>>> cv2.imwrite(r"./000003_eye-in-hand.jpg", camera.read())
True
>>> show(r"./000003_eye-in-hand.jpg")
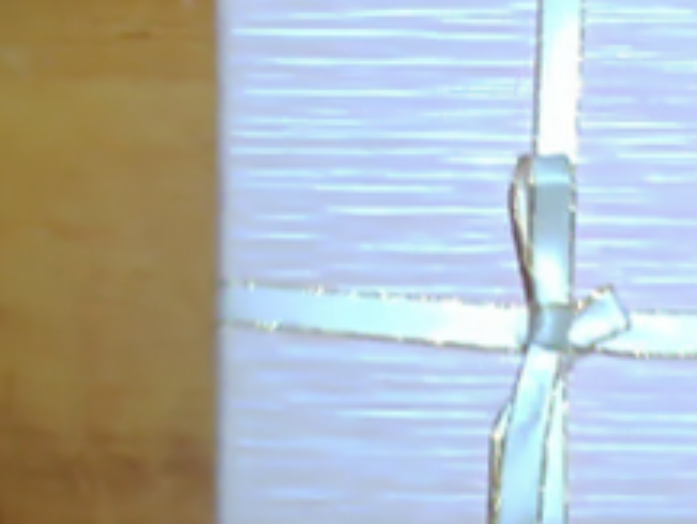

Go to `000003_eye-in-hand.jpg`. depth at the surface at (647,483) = 0.299 metres
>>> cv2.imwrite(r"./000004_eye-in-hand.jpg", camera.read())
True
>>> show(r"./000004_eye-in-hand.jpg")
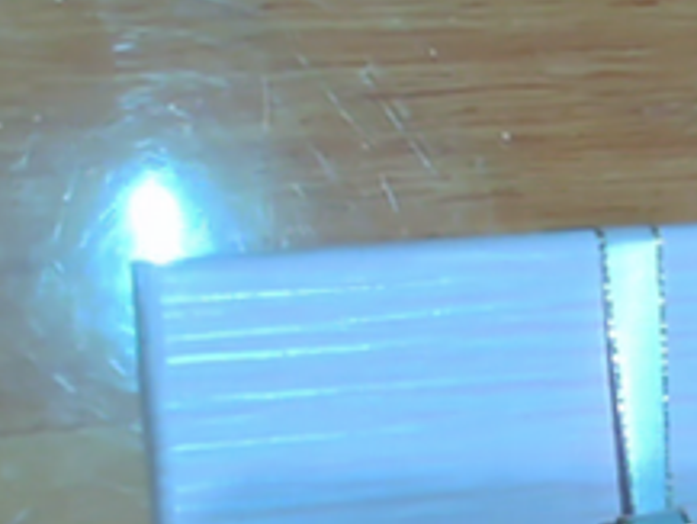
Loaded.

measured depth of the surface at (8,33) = 0.312 metres
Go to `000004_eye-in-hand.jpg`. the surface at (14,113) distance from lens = 0.310 metres
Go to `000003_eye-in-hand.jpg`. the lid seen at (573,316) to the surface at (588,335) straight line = 0.005 metres
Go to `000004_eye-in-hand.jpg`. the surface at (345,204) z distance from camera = 0.315 metres
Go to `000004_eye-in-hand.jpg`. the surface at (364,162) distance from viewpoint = 0.316 metres
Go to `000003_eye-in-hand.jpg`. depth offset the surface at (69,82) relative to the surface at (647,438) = 0.050 metres
